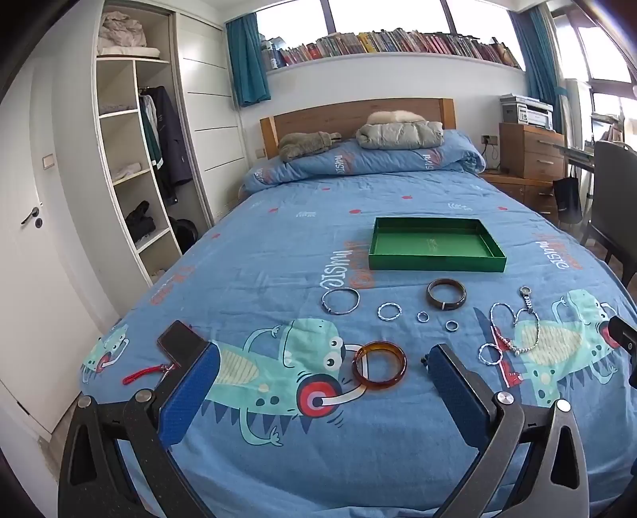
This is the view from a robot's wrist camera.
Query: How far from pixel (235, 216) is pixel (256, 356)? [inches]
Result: Best guess: 36 inches.
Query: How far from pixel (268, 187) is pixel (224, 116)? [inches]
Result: Best guess: 33 inches.
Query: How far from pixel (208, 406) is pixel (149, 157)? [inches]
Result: Best guess: 54 inches.
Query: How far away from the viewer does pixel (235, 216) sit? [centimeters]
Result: The camera is 112 centimeters from pixel (235, 216).
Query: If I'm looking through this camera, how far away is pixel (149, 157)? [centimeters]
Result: The camera is 100 centimeters from pixel (149, 157).
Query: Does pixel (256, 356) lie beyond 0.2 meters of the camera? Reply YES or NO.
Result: YES
